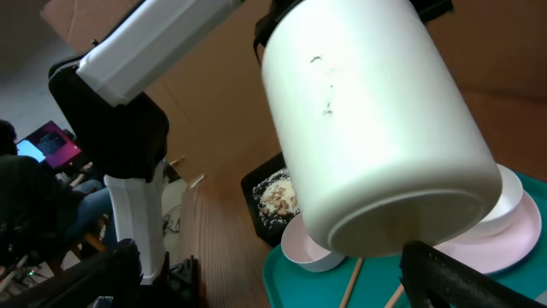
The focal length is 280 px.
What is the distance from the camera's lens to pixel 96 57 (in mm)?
266

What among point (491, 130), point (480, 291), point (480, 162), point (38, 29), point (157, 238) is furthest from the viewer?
point (38, 29)

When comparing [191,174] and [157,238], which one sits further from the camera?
[191,174]

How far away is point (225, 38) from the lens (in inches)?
32.58

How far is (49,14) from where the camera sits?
2.423ft

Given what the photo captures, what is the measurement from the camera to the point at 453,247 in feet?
1.222

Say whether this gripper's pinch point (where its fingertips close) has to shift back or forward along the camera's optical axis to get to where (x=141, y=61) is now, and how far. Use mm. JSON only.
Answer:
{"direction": "forward", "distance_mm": 175}

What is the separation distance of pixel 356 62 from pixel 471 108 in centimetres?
63.5

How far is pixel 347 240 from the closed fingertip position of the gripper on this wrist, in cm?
2.8

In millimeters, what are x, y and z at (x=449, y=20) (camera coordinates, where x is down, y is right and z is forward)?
(-276, 374, 576)

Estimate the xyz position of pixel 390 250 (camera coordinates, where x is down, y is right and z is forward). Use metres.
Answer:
(0.039, 0.048, 0.111)

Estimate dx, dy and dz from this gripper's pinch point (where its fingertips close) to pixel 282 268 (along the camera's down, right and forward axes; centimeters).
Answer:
(17.3, 2.1, 40.4)

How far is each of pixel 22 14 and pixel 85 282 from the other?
4.082 m

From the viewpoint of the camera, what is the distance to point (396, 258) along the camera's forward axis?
40.4cm

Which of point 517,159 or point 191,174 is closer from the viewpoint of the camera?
point 517,159

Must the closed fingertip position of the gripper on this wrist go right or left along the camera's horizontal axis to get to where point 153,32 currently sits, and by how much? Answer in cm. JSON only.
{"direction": "left", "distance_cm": 10.9}

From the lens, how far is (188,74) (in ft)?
2.830

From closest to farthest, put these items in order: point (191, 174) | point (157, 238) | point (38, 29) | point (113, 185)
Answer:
point (113, 185), point (157, 238), point (191, 174), point (38, 29)

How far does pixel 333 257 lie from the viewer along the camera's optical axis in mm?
425

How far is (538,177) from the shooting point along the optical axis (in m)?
0.395

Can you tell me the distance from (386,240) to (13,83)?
14.223 ft

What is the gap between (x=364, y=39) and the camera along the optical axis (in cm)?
9.5

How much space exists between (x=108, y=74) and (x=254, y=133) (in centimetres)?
72.8

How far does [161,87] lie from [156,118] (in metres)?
0.583

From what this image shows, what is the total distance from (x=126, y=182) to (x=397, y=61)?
1.103 feet

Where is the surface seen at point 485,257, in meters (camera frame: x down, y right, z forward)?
(0.131, 0.268, 0.342)

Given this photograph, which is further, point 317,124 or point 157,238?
point 157,238
